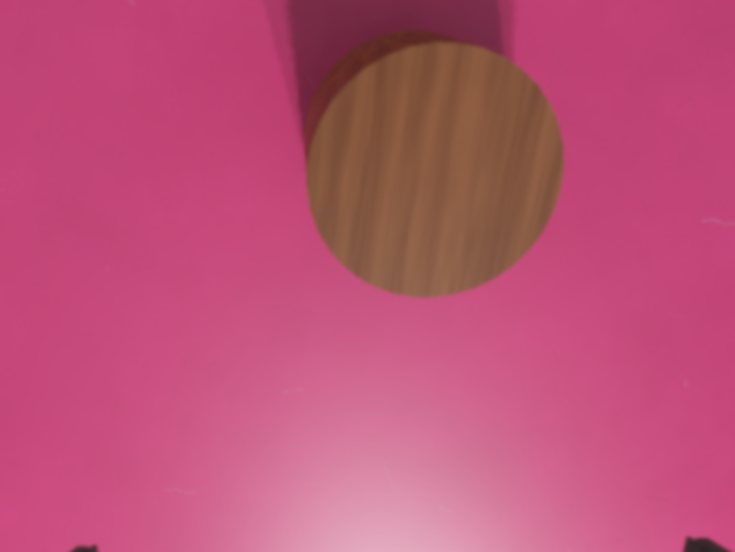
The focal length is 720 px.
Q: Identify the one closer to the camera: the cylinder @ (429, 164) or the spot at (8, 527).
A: The cylinder @ (429, 164).
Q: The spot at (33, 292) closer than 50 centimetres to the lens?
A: Yes.
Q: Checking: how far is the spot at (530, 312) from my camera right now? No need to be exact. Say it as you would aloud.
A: Twenty-two centimetres.
